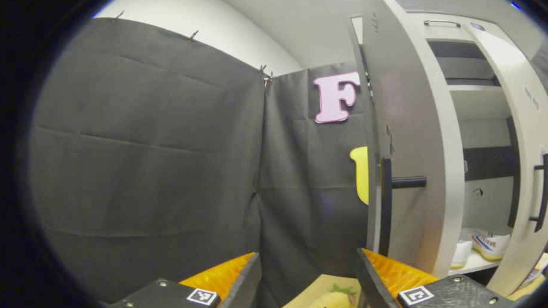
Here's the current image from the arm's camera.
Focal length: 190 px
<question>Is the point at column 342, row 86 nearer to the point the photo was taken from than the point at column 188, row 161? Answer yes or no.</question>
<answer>no</answer>
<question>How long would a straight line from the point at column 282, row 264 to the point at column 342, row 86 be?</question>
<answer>49.9 in</answer>
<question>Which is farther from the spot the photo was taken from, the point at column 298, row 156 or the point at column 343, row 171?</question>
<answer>the point at column 298, row 156</answer>
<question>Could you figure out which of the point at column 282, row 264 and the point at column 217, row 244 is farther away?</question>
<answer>the point at column 282, row 264</answer>
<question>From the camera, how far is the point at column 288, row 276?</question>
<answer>37.5 in</answer>
